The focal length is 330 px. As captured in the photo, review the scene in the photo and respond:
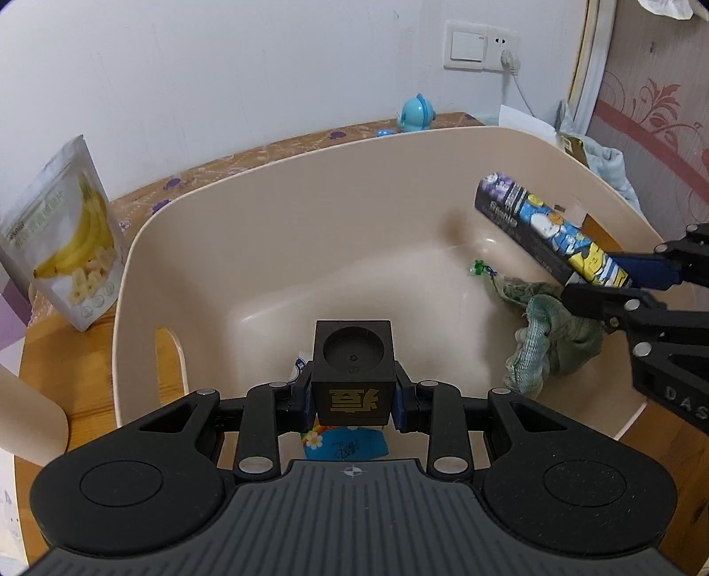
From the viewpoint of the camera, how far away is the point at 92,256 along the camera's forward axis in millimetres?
236

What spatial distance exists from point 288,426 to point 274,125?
0.45m

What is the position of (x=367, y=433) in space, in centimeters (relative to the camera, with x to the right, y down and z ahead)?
(0.8, 8.3, 17.7)

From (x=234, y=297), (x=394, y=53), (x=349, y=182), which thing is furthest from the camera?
(x=394, y=53)

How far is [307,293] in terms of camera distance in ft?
0.86

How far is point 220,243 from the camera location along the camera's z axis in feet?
0.67

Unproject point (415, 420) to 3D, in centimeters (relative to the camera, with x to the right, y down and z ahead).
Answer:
(2.0, 4.2, 10.0)

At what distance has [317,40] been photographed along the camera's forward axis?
0.35m

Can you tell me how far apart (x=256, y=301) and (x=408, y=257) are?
0.433 ft

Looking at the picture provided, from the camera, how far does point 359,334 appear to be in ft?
0.43

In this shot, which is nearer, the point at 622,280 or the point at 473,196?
the point at 622,280

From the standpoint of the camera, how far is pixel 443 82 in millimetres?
469

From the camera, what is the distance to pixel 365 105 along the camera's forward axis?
0.46 m

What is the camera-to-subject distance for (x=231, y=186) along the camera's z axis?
0.594ft

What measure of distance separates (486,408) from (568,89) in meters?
0.84

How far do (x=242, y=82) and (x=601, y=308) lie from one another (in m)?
0.46

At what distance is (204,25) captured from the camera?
0.28 m

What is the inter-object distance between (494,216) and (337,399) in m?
0.13

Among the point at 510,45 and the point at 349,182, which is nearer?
the point at 349,182

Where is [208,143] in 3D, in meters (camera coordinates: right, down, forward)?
(-0.208, -0.210, 0.407)

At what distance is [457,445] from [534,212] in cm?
13.4

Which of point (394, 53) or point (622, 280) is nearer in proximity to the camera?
point (622, 280)

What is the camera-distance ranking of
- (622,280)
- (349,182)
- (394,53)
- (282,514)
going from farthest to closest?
(394,53), (349,182), (622,280), (282,514)
